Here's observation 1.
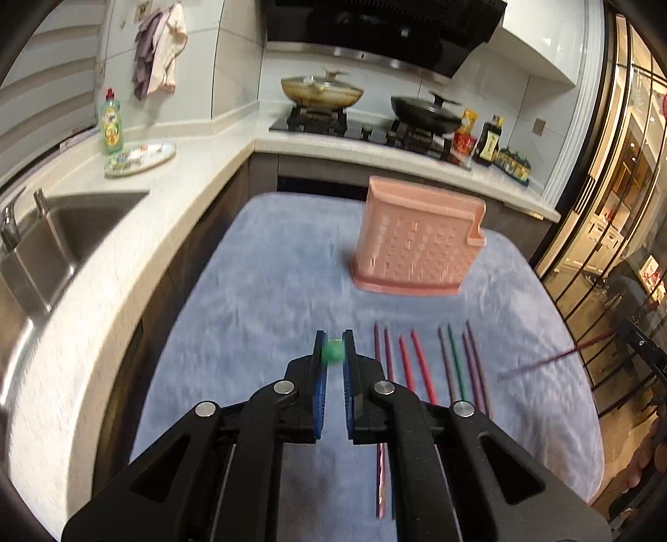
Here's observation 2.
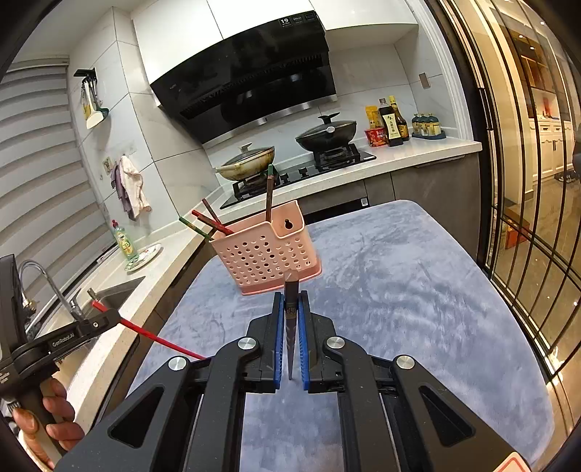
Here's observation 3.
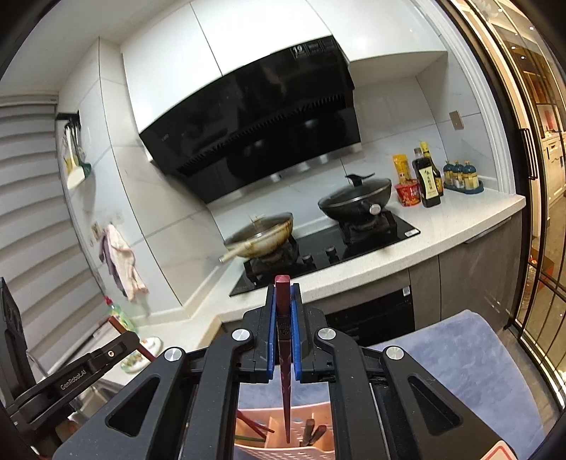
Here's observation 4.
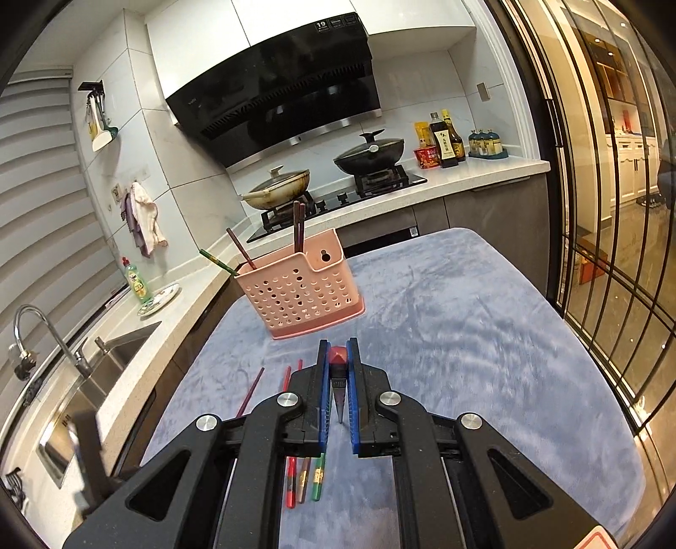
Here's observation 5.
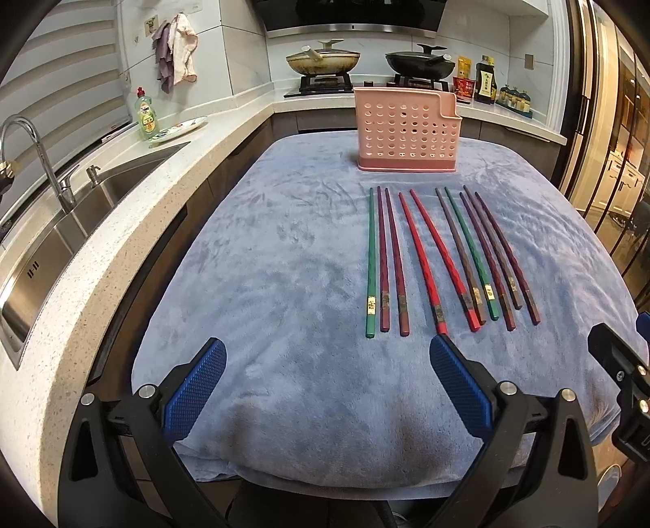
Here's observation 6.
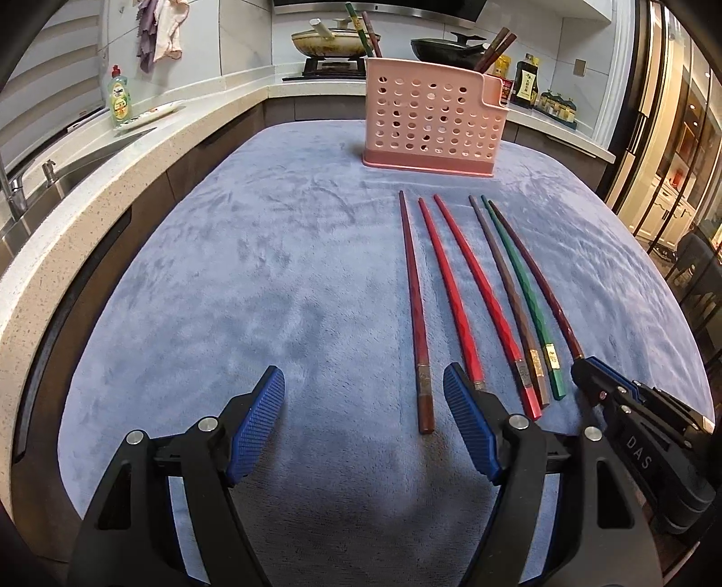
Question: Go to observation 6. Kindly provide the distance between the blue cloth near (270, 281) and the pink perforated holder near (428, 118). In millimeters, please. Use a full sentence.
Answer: From the blue cloth near (270, 281) to the pink perforated holder near (428, 118) it is 260 millimeters.

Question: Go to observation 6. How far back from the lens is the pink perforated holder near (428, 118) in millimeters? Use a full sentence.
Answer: The distance between the lens and the pink perforated holder near (428, 118) is 275 millimeters.

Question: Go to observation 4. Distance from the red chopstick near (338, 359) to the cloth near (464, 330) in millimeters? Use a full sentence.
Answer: Measured in 3D, the distance from the cloth near (464, 330) to the red chopstick near (338, 359) is 269 millimeters.

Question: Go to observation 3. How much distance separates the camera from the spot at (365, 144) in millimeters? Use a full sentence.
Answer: Measured from the camera, the spot at (365, 144) is 1021 millimeters away.

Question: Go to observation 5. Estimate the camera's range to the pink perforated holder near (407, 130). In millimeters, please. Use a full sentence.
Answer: The estimated depth of the pink perforated holder near (407, 130) from the camera is 344 millimeters.

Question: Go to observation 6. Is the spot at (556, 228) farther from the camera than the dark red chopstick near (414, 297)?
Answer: yep

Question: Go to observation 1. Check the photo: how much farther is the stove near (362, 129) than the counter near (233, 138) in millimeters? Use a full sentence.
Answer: The depth gap between the counter near (233, 138) and the farther stove near (362, 129) is 151 millimeters.

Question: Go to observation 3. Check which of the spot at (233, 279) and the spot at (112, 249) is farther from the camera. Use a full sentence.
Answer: In terms of distance to the camera, between the spot at (233, 279) and the spot at (112, 249) the larger belongs to the spot at (233, 279).

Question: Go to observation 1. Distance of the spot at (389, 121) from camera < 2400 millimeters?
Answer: yep

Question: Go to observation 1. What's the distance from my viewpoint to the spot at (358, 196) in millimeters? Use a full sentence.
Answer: The camera sees the spot at (358, 196) at a depth of 811 millimeters.

